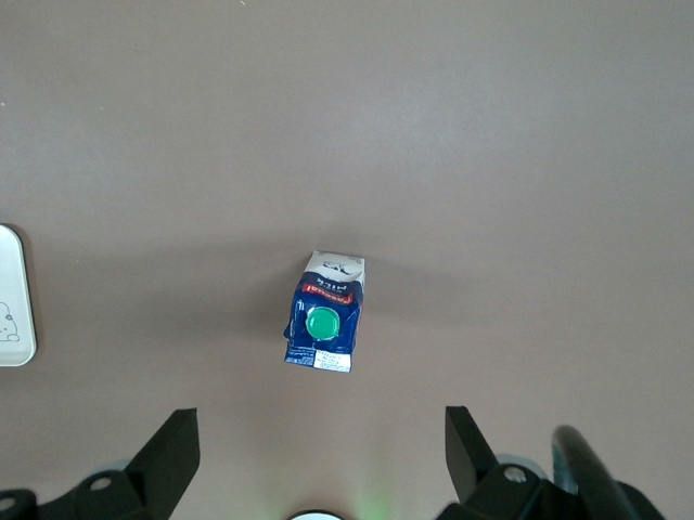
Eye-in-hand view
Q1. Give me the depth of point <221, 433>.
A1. Close to 67.7 cm.

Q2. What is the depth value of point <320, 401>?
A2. Close to 66.3 cm.

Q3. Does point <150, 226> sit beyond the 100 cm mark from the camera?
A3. no

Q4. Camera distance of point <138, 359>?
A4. Roughly 65.2 cm from the viewpoint.

